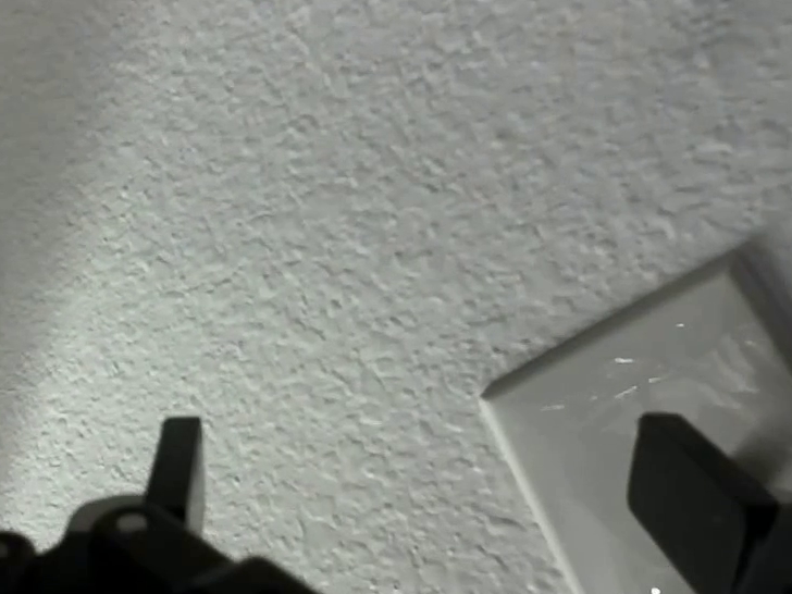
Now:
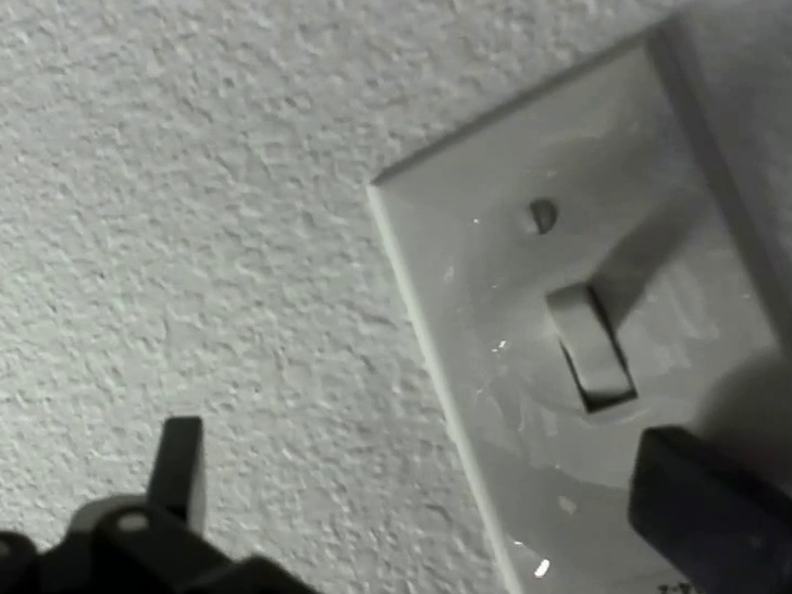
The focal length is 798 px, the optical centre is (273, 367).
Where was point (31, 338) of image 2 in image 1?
hidden
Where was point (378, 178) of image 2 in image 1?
[488, 392]
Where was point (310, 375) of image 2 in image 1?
[447, 576]
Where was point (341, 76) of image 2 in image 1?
[440, 298]
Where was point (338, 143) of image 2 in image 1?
[446, 358]
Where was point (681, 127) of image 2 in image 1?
[776, 346]
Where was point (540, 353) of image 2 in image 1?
hidden
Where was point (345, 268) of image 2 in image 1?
[467, 474]
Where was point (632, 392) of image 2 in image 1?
out of view
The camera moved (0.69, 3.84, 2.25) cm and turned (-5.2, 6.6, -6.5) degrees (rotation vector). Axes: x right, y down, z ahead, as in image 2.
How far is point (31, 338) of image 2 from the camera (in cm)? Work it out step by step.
In image 1: hidden, so can't triangulate
Depth ≈ 26.1 cm
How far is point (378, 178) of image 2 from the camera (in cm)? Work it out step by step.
In image 1: (488, 392)
Lens distortion: small
With the camera's turn undone = (488, 392) rotated by (5.2, -6.6, 6.5) degrees = (392, 338)
Shift in y = 338 - 178 = 160 px
Pixels from centre = 338 - 367 = -29 px
Depth = (focal length × move down - pixels from centre × move ahead) / shift = (798 × 3.84 - (-29) × 2.25) / 160 = (3064.32 - (-65.25)) / 160 = 3129.57 / 160 = 19.6 cm
